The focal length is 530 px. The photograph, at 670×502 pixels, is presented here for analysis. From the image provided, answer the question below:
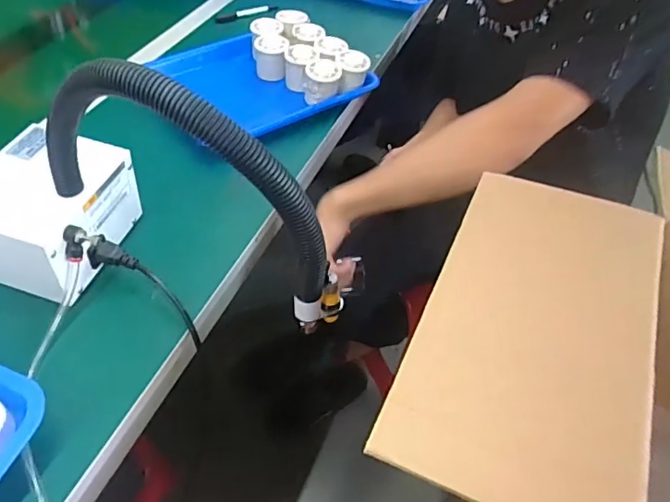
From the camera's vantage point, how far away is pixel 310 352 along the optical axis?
1.222m

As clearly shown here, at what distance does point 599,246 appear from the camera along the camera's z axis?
53.6 centimetres

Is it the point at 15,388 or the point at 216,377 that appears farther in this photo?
the point at 216,377

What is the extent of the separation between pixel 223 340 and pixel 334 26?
0.725 metres

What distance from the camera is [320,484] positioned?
114.4 cm

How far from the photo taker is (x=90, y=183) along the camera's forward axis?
21.89 inches

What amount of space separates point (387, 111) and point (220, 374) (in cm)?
82.9

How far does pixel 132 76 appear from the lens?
41.4 centimetres

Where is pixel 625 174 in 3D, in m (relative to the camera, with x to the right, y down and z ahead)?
(0.472, -0.124, 0.902)

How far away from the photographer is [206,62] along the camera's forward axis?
0.934 meters

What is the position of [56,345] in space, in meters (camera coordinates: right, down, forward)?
(-0.291, 0.099, 0.540)

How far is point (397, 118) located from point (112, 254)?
1049 millimetres

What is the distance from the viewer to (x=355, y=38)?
1.095 meters

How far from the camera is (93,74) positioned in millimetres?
415

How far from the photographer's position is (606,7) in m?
0.652

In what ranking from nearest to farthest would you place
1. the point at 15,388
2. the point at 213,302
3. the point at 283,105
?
the point at 15,388 < the point at 213,302 < the point at 283,105

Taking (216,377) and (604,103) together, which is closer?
(604,103)

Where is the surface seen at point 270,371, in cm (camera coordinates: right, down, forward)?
(-14.9, 27.6, 121.1)

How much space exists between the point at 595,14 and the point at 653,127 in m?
0.292

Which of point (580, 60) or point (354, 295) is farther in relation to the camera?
point (354, 295)

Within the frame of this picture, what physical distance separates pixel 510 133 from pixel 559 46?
148 millimetres

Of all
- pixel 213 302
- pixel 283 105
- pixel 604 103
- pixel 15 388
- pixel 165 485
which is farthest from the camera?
pixel 165 485

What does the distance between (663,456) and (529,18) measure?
2.028ft
